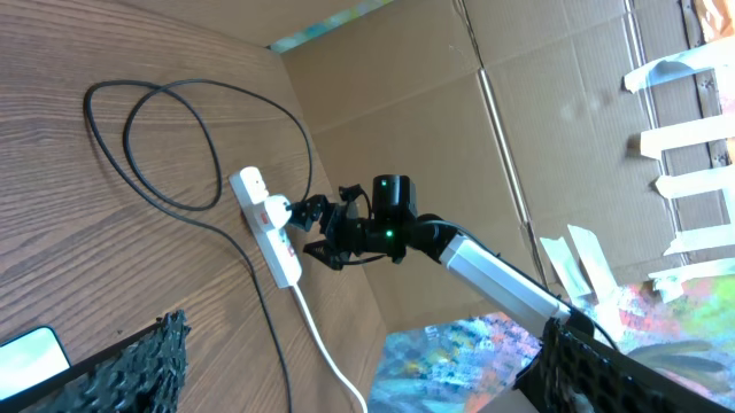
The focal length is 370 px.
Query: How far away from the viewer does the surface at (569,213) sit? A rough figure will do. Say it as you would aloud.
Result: thirty-five inches
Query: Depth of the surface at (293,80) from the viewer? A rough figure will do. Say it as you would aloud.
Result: thirty-seven inches
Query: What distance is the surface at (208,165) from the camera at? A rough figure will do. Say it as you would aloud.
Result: twenty-one inches
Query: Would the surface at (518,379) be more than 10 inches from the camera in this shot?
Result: yes
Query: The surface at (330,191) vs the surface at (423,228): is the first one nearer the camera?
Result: no
